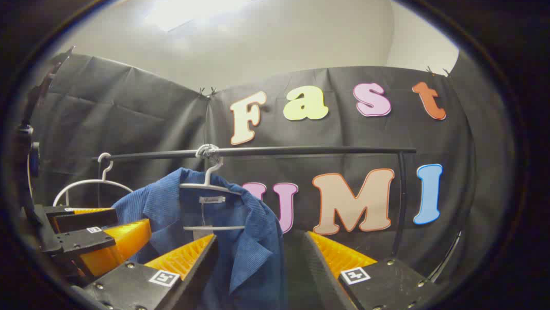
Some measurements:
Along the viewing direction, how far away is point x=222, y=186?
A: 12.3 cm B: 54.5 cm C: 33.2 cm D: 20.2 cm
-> C
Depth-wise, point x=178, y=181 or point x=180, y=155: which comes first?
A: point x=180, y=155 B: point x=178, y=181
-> B
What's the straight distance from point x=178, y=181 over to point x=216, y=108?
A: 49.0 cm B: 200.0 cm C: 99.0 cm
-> C
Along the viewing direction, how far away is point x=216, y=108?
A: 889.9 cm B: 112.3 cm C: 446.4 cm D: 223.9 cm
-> B
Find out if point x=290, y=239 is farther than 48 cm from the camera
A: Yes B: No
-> A
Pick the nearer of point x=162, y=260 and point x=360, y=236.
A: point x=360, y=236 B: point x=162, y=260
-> B
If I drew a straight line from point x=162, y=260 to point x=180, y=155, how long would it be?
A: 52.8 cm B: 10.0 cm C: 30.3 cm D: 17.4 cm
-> C
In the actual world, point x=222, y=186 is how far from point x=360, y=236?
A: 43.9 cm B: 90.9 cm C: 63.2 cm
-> C
